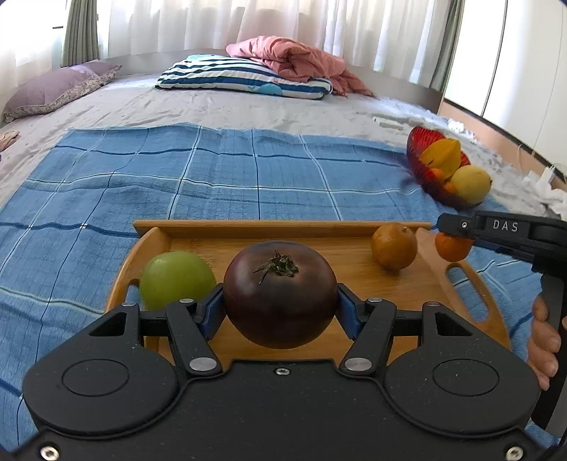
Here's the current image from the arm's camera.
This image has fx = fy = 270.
Q1. If this photo were printed on thin paper and viewed from the printed side, on which side would the green fruit at <175, 278> be: right or left?
A1. left

Q2. If x runs from the photo's left edge rightward, is the green fruit at <175, 278>'s x minus the brownish orange at <394, 246>'s x negative?
A2. yes

Q3. If the camera panned left, would the red bowl at <416, 149>'s distance from the centre of the view grow?
A3. yes

Q4. In which direction, left or right, would the red bowl at <416, 149> travel across the frame if it were taken away from the middle?
A4. right

Q5. A robot must accept the correct claim about distance to the camera. Which does it accept: the dark tomato at <280, 294> is nearer or the green fruit at <175, 278> is nearer?
A5. the dark tomato is nearer

Q6. Which side edge of the image is the small orange at <453, 246> not close to, right or left?
A6. left

